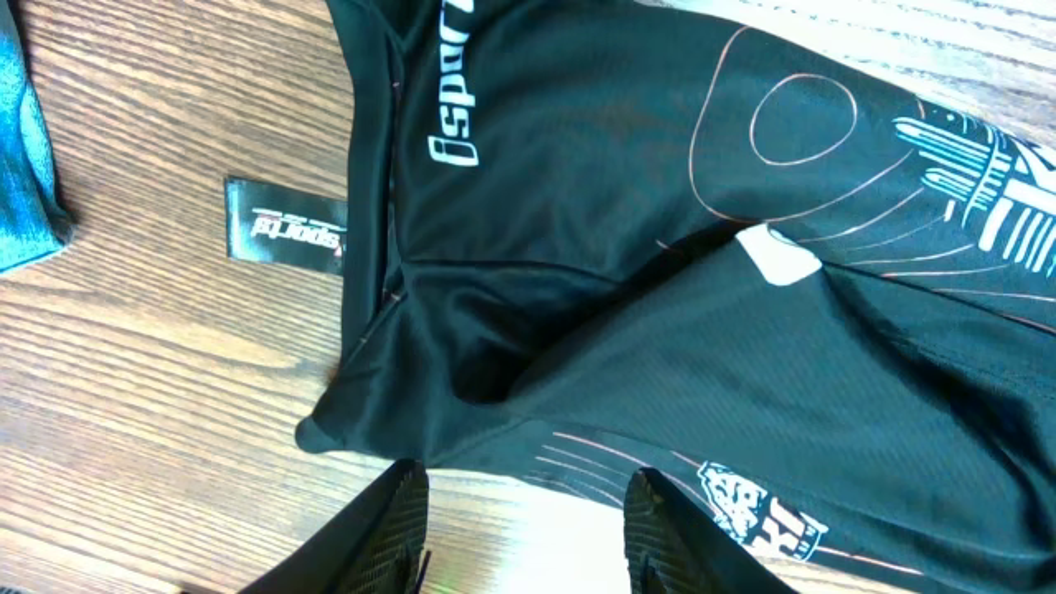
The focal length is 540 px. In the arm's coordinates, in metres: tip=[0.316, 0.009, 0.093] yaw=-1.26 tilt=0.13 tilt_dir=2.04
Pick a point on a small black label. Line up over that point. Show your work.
Small black label: at (287, 223)
Going straight down, the gripper lands at: (563, 271)
Error right in the picture ≈ -0.100 m
Error up in the picture ≈ 0.010 m
Picture right, in the arm's axes = (cos(yaw), sin(yaw)) = (cos(-1.26), sin(-1.26)) = (0.306, -0.952)
Picture up, in the arm's axes = (-sin(yaw), cos(yaw)) = (0.952, 0.306)
Move = error right × picture right + error up × picture up = -0.100 × (0.306, -0.952) + 0.010 × (0.952, 0.306) = (-0.021, 0.098) m
New position = tip + move = (0.316, 0.009) + (-0.021, 0.098) = (0.295, 0.107) m
Length of the move = √((-0.021)² + 0.098²) = 0.100 m
Lined up already (within 0.02 m)? 0.100 ≥ 0.02, so no
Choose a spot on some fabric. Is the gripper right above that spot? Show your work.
Fabric: at (702, 258)
Going straight down, the gripper lands at: (563, 271)
Error right in the picture ≈ 0.043 m
Error up in the picture ≈ 0.009 m
Picture right, in the arm's axes = (cos(yaw), sin(yaw)) = (cos(-1.26), sin(-1.26)) = (0.306, -0.952)
Picture up, in the arm's axes = (-sin(yaw), cos(yaw)) = (0.952, 0.306)
Move = error right × picture right + error up × picture up = 0.043 × (0.306, -0.952) + 0.009 × (0.952, 0.306) = (0.022, -0.038) m
New position = tip + move = (0.316, 0.009) + (0.022, -0.038) = (0.338, -0.029) m
Length of the move = √(0.022² + (-0.038)²) = 0.044 m
Lined up (within 0.02 m)? 0.044 ≥ 0.02, so no
